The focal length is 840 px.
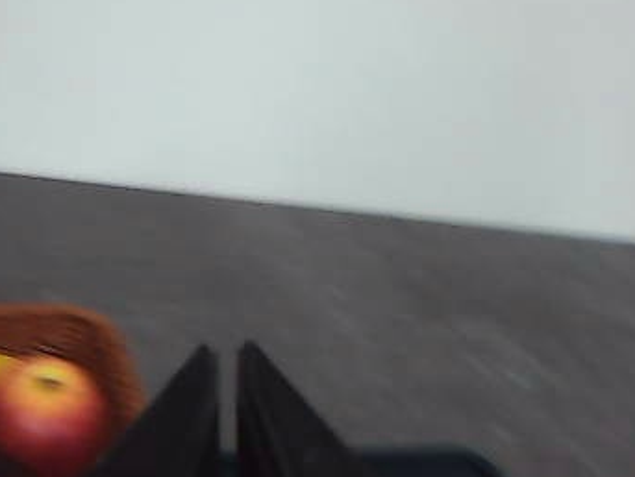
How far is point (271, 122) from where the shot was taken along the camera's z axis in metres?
0.870

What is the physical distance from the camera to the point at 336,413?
0.660 metres

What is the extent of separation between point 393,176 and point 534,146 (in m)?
0.175

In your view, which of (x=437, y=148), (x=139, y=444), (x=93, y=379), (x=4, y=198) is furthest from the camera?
(x=437, y=148)

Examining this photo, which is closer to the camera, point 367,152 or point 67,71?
point 67,71

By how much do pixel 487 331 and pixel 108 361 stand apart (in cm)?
43.3

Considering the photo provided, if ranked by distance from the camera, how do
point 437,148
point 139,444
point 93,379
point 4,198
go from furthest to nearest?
point 437,148 → point 4,198 → point 93,379 → point 139,444

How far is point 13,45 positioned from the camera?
72.7 centimetres

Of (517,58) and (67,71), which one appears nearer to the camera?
(67,71)

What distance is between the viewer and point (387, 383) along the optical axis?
716 mm

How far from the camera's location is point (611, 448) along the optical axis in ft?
2.447

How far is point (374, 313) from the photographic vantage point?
0.801 metres

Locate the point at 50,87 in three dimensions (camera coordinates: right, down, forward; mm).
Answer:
(-250, -141, 762)

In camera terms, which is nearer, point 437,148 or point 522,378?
point 522,378

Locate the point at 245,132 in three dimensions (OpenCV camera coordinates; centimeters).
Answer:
(-7.4, -11.1, 86.5)

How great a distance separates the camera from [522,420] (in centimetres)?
73.7

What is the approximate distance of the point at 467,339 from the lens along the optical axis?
820 millimetres

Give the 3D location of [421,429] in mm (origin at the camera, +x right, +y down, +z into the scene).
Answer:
(79, 148, 681)

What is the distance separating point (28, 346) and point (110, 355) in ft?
0.184

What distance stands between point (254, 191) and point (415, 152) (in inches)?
7.45

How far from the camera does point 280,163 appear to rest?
2.965ft

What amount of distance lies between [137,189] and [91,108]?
0.339ft

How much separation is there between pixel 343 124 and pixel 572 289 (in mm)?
323
